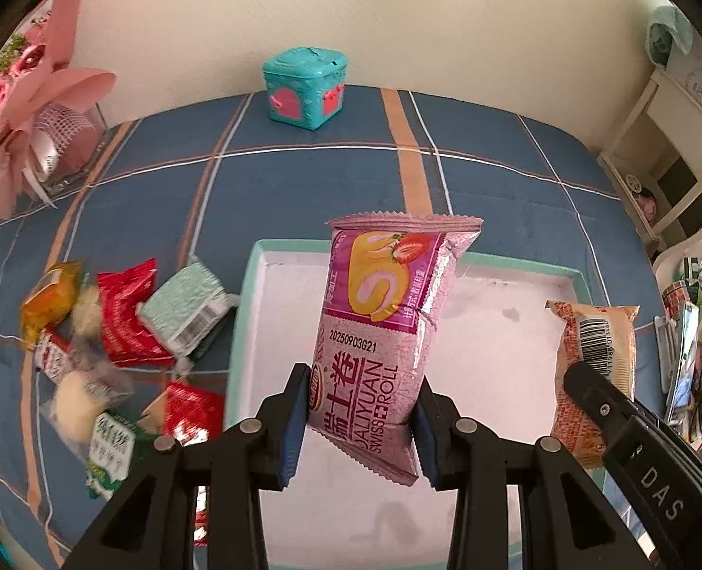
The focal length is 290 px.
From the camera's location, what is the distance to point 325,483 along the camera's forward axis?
0.526 ft

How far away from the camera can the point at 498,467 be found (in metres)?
0.056

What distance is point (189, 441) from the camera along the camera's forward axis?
13.6 centimetres

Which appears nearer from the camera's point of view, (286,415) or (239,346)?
(286,415)

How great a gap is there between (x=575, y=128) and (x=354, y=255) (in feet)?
2.015

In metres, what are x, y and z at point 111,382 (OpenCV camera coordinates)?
(-0.179, 0.069, 0.152)

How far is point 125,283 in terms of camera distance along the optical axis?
6.50 inches

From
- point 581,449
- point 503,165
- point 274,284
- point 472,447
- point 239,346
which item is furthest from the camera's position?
point 503,165

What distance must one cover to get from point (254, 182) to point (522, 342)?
11.28 inches

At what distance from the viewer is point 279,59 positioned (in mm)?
244

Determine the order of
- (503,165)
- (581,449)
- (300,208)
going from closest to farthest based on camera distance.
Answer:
(581,449) < (300,208) < (503,165)

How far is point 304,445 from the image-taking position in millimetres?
171

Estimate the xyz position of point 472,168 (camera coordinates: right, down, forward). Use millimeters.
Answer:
(139, -136, 296)

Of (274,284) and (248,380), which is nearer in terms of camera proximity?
(248,380)

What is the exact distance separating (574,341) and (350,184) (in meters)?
0.228

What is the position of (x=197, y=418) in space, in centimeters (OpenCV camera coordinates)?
(-9.5, 8.1, 14.8)

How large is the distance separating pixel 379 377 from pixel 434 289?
34mm

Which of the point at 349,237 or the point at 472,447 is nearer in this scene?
the point at 472,447

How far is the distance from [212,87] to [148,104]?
12.2cm

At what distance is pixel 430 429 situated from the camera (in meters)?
0.077

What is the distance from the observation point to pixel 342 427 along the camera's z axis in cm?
9.5

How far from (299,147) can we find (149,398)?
28.3cm

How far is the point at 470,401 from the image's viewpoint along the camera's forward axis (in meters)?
0.189
